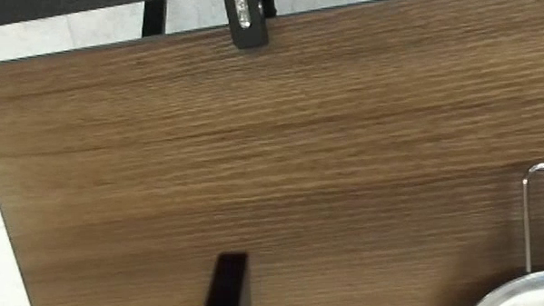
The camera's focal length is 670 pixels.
(1) Please report the distance between the lens and the spot at pixel (104,83). (Unit: millimetres) Just the number.
Solution: 394
(2) Depth estimate for the spot at pixel (383,208), please. (Unit: millimetres) Just the number.
Solution: 400
(3) The spot at pixel (116,170) from the spot at pixel (21,89), distance? (Unit: millimetres) Just the number.
Solution: 70
(4) Farther one, the spot at pixel (223,293) or the spot at pixel (21,89)?
Solution: spot at pixel (21,89)
(5) What's the range from the camera to the spot at pixel (116,170)? (Unit: millimetres) Just the number.
Solution: 409
(6) From the camera, how far is the spot at pixel (321,146)? (Unit: millimetres) Just the number.
Solution: 392
